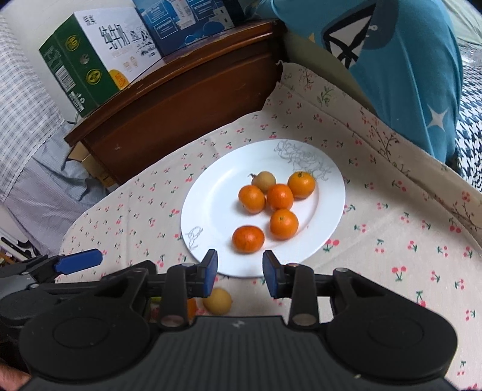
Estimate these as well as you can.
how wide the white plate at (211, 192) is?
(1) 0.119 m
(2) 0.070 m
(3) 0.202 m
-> 3
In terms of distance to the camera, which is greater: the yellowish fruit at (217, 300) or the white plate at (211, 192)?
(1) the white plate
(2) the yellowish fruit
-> 1
